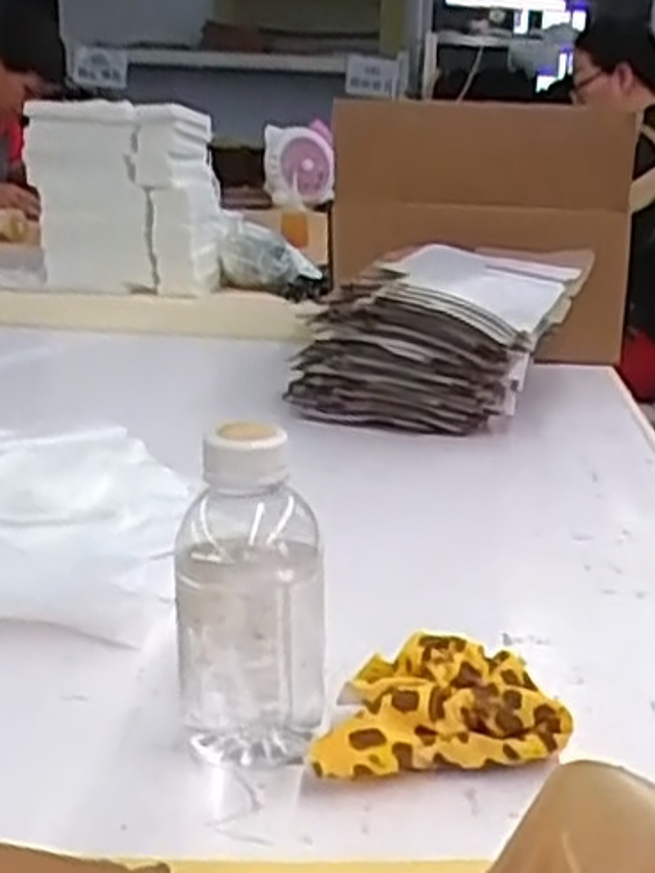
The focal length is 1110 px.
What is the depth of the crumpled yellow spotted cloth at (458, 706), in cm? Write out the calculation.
Edges: (311, 745), (574, 725)
Real span ≈ 12.8 cm
Span in pixels = sqrt((574 - 311)^2 + (745 - 725)^2) = 264 px
Distance from the camera = focal length * real span / span in pixels = 1110 * 12.8 / 264 = 53.8 cm
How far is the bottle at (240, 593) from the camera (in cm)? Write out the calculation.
Edges: (251, 421), (248, 766)
Real span ≈ 16.3 cm
Span in pixels = sqrt((251 - 248)^2 + (766 - 421)^2) = 345 px
Distance from the camera = focal length * real span / span in pixels = 1110 * 16.3 / 345 = 52.4 cm
